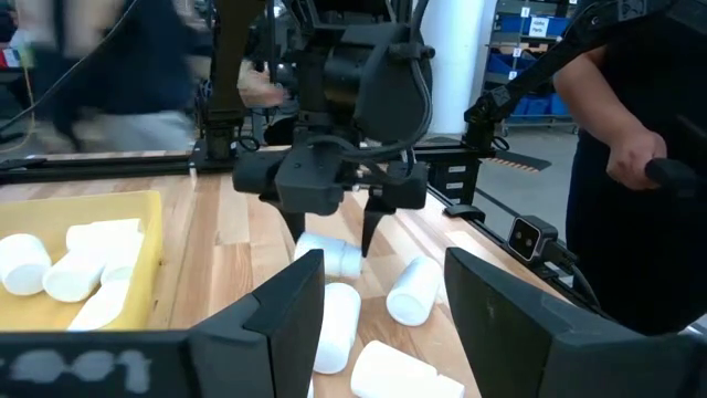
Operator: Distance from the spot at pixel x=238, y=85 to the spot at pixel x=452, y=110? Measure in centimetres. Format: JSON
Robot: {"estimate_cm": 328.6}
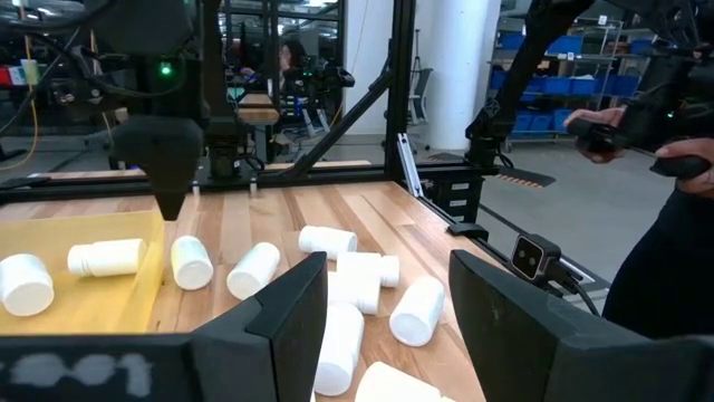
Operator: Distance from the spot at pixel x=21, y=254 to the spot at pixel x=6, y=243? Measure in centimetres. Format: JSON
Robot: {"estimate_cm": 1.8}
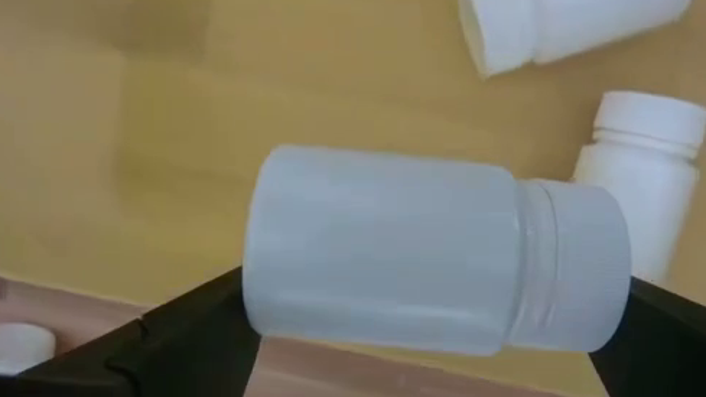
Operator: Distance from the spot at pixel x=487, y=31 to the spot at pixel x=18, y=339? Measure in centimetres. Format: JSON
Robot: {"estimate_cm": 24.4}
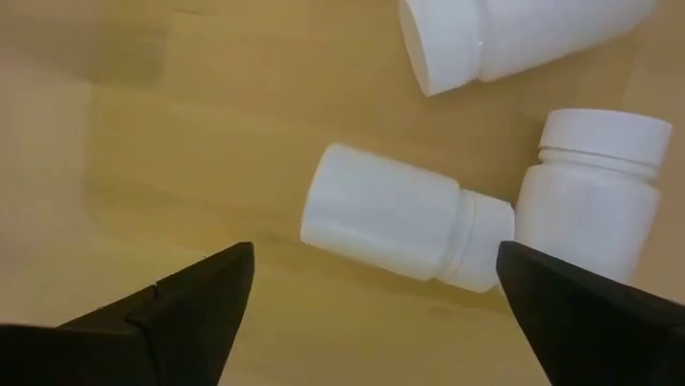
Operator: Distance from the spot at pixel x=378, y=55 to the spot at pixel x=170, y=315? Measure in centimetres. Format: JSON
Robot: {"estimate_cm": 12.6}
